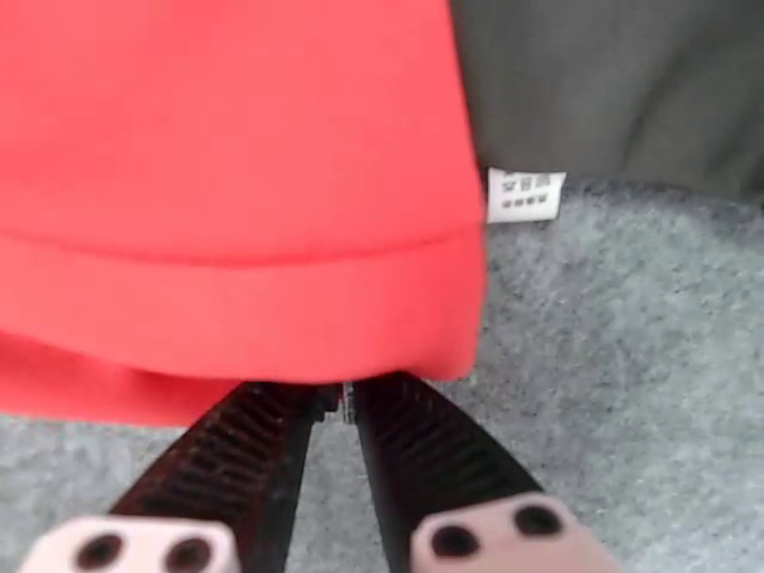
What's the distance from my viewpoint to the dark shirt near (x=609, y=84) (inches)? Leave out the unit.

3.9

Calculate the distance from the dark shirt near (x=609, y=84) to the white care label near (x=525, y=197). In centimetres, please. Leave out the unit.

2.6

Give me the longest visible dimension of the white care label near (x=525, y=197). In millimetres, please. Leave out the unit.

15

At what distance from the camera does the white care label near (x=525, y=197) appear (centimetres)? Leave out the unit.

11.2

